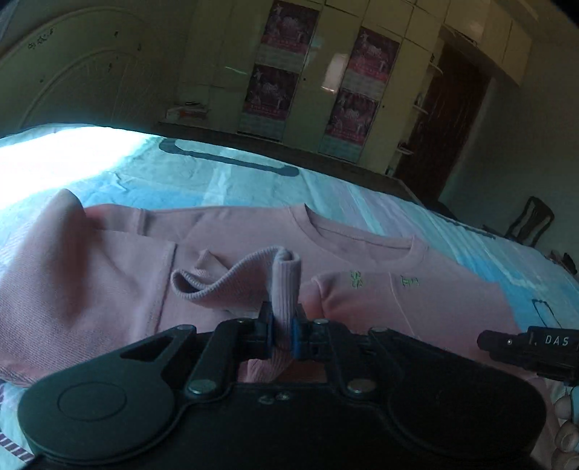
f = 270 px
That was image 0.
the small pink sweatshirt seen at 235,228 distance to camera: 285 millimetres
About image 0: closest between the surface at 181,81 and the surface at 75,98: the surface at 75,98
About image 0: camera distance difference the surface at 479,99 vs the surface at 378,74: 456 millimetres
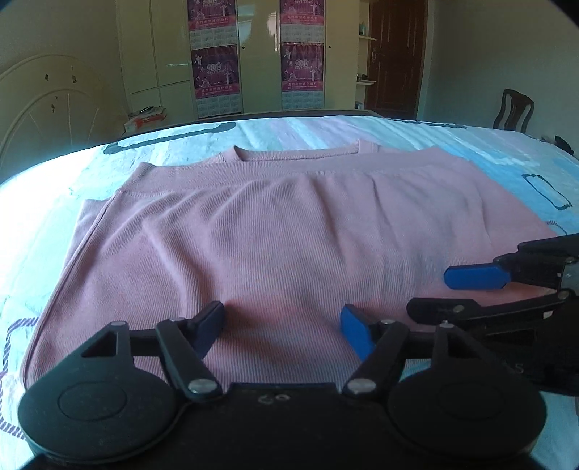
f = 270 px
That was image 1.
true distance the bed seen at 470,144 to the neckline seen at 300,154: 382 millimetres
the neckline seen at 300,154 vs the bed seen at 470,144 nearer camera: the neckline
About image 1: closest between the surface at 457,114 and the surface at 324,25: the surface at 324,25
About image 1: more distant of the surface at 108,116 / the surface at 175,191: the surface at 108,116
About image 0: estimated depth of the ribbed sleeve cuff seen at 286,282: 123 millimetres
